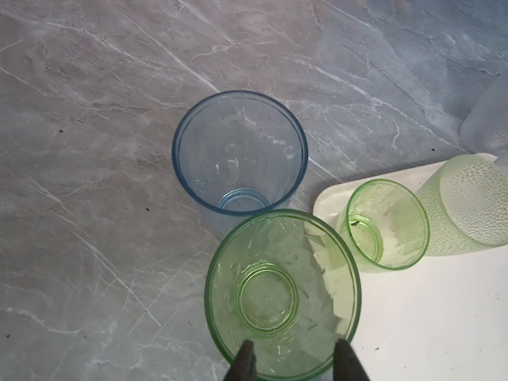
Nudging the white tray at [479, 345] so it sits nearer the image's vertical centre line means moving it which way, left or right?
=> Left
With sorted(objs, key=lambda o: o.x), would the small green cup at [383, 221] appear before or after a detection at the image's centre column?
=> After
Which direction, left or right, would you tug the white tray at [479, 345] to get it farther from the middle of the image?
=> Right
